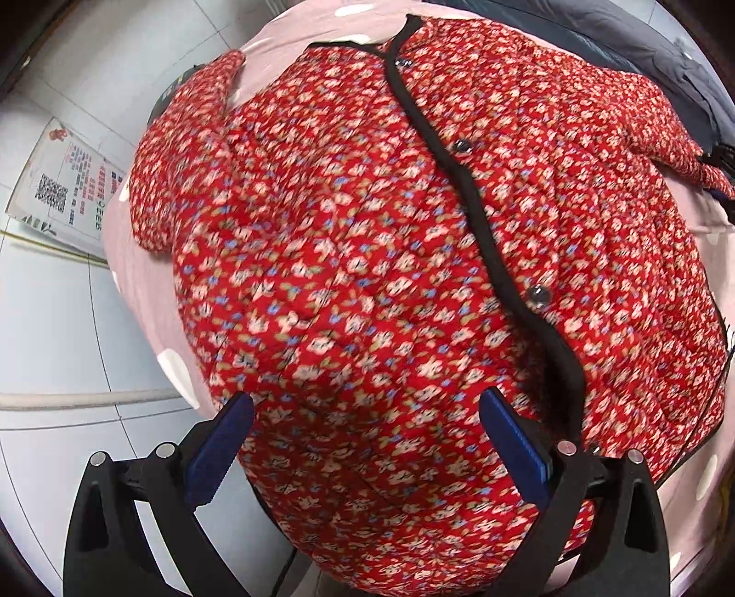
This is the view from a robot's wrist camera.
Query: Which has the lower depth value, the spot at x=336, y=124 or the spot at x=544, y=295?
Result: The spot at x=544, y=295.
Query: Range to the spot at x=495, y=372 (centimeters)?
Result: ~17.0 cm.
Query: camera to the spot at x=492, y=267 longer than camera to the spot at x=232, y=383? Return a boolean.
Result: True
